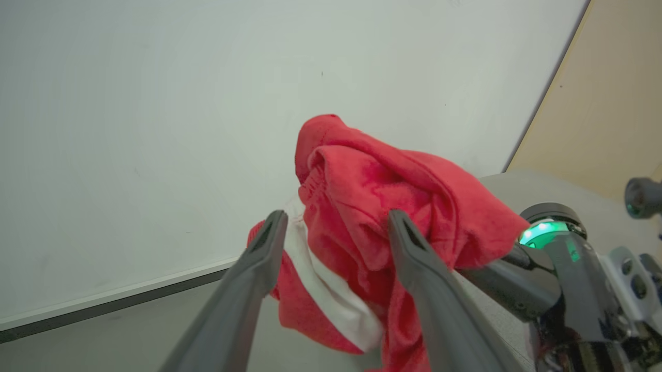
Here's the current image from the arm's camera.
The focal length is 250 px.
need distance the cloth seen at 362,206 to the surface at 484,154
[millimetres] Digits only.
1518
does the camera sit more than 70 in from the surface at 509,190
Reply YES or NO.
NO.
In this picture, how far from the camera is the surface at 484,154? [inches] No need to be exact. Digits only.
54
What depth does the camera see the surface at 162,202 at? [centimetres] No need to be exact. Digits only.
57
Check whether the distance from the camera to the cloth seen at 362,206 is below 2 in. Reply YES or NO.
NO.
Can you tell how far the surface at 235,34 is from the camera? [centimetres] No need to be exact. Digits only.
50
